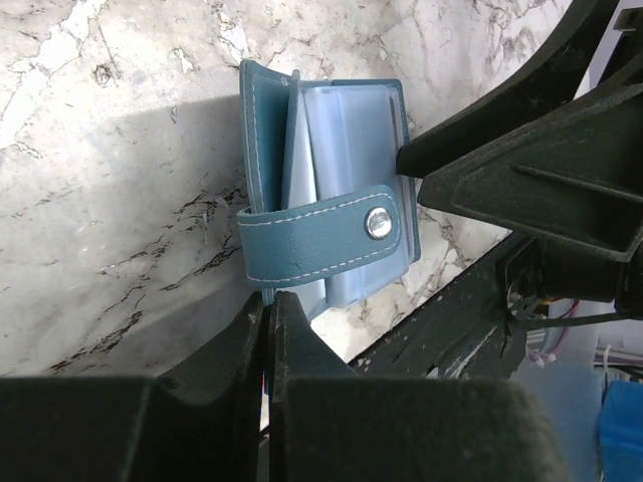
Say the depth of the spot at pixel (x=72, y=70). Tell me briefly.
Estimated at 12.1 cm.

Taking depth into account, what's the distance between the spot at pixel (x=498, y=41) and the spot at pixel (x=613, y=417)? Tell me briefly.
Close to 66.9 cm.

Compare the spot at pixel (x=613, y=417) with the spot at pixel (x=85, y=181): which one is closer to the camera? Tell me briefly.
Should be the spot at pixel (x=85, y=181).

